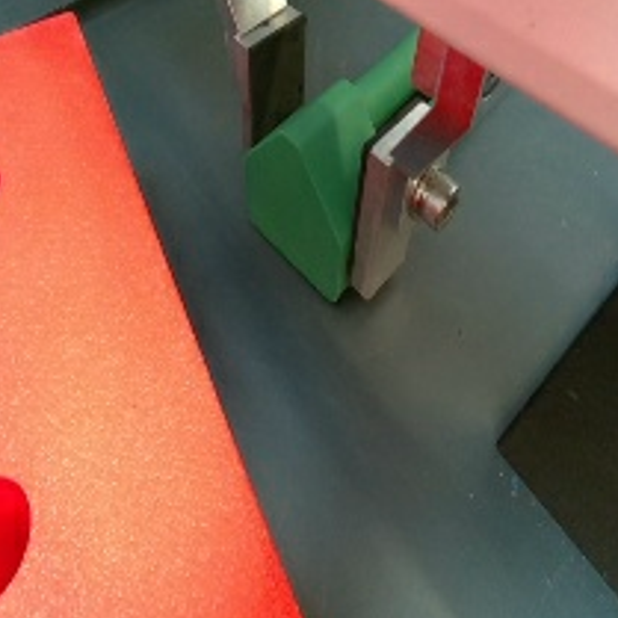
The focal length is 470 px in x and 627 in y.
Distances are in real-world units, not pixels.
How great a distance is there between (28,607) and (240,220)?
0.11m

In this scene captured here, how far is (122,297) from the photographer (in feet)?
0.28

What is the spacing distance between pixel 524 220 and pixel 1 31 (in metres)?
0.21

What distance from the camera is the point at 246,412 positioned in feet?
0.42

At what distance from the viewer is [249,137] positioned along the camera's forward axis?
0.469 ft

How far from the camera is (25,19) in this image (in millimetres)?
186

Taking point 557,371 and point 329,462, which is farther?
point 329,462

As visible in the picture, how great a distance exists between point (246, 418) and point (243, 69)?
0.237ft

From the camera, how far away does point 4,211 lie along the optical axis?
91mm

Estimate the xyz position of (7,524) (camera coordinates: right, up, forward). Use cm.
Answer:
(-5.0, -2.7, 7.4)

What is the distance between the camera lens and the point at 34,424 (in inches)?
2.89

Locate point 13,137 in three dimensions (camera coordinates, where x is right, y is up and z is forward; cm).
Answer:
(-6.7, 2.9, 10.1)

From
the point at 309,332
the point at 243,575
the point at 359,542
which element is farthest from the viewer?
the point at 309,332

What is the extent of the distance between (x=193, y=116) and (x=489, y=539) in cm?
14.7

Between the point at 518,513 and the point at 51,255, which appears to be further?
the point at 518,513

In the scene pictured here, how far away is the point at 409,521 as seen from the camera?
0.12 meters

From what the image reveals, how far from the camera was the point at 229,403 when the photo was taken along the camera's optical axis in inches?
5.11

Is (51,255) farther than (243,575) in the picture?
Yes

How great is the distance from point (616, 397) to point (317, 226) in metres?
0.07

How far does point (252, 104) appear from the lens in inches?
5.29

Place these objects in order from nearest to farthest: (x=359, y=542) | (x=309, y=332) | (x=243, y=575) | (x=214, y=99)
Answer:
(x=243, y=575), (x=359, y=542), (x=309, y=332), (x=214, y=99)

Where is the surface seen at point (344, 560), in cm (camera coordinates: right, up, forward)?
(0.9, -4.6, 11.4)
